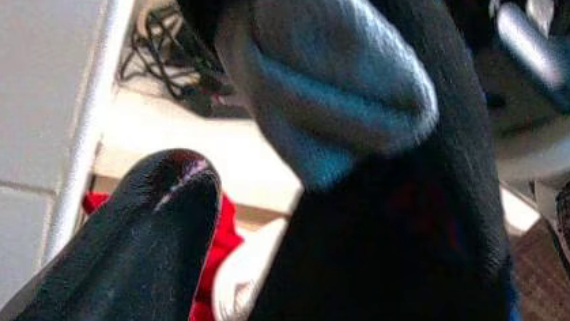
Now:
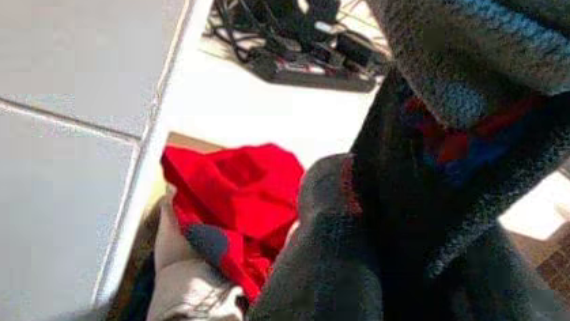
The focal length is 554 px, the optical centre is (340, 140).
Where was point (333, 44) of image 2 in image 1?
hidden
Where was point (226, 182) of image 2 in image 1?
hidden
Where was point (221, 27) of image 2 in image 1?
[154, 65]
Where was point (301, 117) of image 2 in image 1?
[238, 151]
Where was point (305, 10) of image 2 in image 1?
hidden
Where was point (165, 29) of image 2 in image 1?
[72, 83]
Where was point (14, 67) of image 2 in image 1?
out of view
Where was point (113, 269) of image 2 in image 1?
out of view
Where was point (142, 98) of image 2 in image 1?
[53, 152]
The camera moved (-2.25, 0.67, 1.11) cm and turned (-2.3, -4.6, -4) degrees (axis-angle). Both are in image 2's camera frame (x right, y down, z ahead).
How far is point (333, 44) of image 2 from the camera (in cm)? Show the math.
In image 1: hidden, so can't triangulate
Depth ~ 85.2 cm
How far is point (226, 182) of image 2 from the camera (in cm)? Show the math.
In image 1: hidden, so can't triangulate
Depth ~ 37.8 cm
